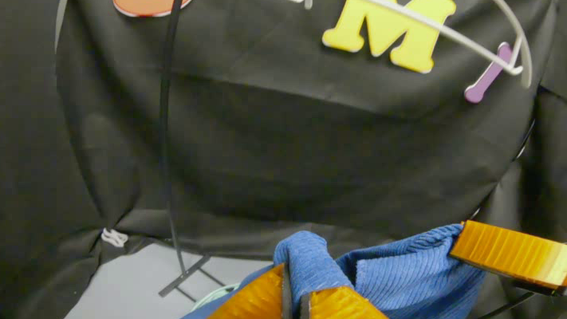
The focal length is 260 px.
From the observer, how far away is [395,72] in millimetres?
602

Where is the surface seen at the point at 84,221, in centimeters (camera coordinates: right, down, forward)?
(-87.6, 30.9, 83.5)

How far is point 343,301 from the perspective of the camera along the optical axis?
9.5cm

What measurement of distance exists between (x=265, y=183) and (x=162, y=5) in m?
0.717

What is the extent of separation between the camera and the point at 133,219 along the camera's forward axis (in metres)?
1.004

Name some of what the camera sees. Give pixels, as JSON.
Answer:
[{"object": "blue garment", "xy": [410, 273]}]

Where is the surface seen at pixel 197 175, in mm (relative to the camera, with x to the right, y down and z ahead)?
(-304, 63, 863)

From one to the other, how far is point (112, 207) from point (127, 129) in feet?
1.492

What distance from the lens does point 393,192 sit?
2.848ft

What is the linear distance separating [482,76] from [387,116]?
0.356 meters

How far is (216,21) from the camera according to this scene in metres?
0.542

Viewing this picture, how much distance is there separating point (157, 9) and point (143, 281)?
1.221 meters

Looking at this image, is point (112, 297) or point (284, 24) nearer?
point (284, 24)

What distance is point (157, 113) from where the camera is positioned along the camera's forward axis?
0.715 meters

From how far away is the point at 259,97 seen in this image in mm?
680

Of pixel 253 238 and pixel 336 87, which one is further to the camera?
pixel 253 238

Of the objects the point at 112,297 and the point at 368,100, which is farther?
the point at 112,297

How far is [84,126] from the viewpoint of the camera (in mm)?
666
